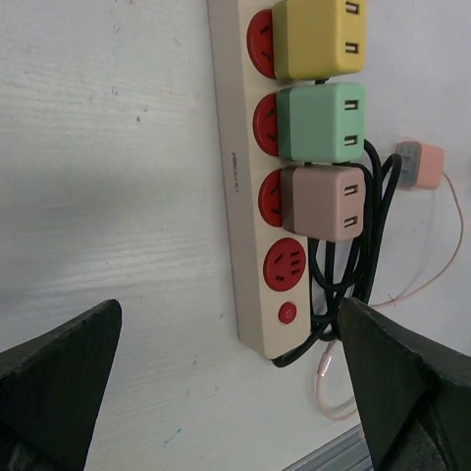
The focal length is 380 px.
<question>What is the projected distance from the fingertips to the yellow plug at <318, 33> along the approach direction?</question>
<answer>121 mm</answer>
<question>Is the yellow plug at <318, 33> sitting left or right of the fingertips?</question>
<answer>right</answer>
